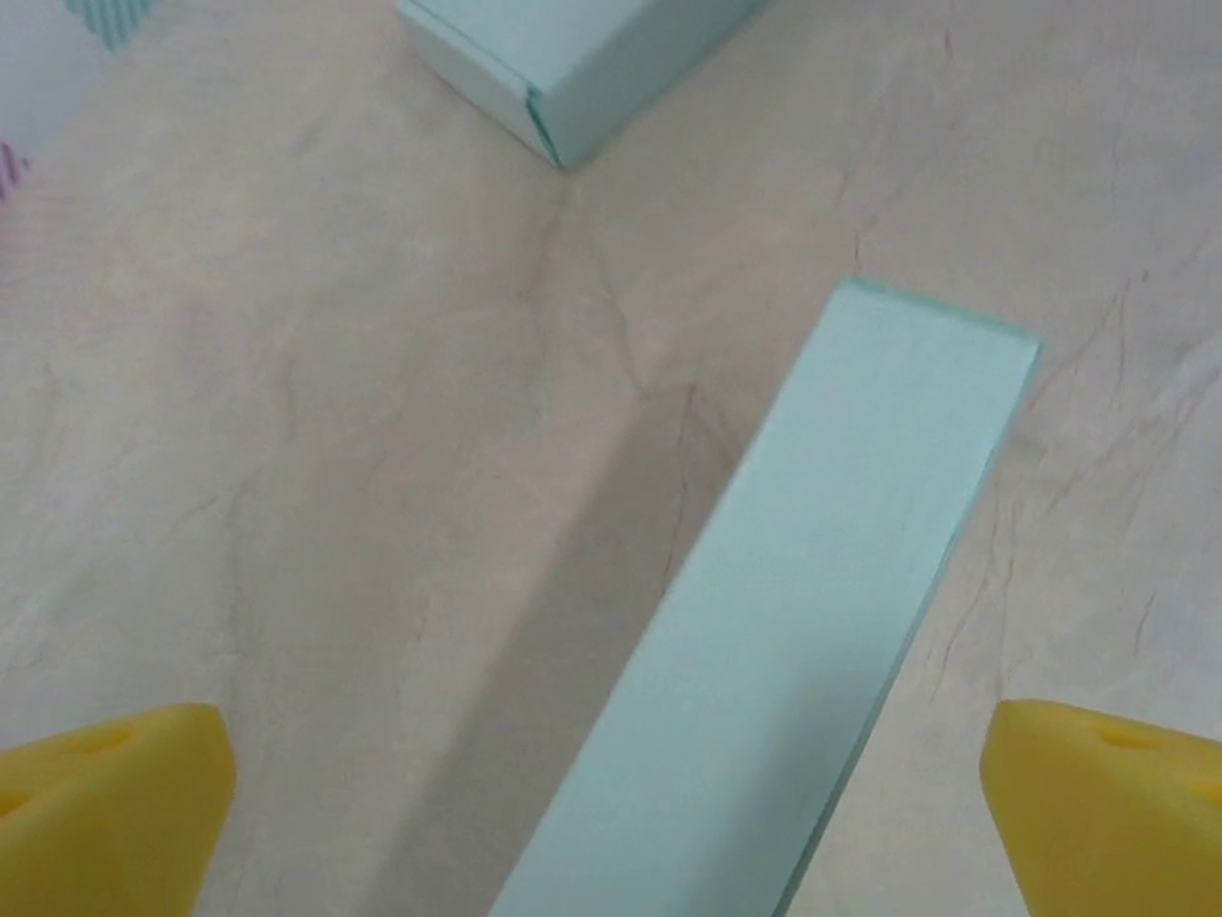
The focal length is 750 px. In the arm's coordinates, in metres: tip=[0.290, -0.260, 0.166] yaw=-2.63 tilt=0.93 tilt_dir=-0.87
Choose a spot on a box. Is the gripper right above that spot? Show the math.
Box: at (802, 631)
Going straight down, the gripper lands at: (663, 764)
Gap right in the picture ≈ 0.025 m
Gap up in the picture ≈ 0.020 m
Picture right, in the arm's axes = (cos(yaw), sin(yaw)) = (cos(-2.63), sin(-2.63)) = (-0.872, -0.490)
Picture up, in the arm's axes = (-sin(yaw), cos(yaw)) = (0.490, -0.872)
Move = gap right × picture right + gap up × picture up = 0.025 × (-0.872, -0.490) + 0.020 × (0.490, -0.872) = (-0.012, -0.030) m
Goal = tip + move = (0.290, -0.260) + (-0.012, -0.030) = (0.278, -0.290) m
Distance to move = √((-0.012)² + (-0.030)²) = 0.032 m
Lined up (within 0.02 m)? 0.032 ≥ 0.02, so no
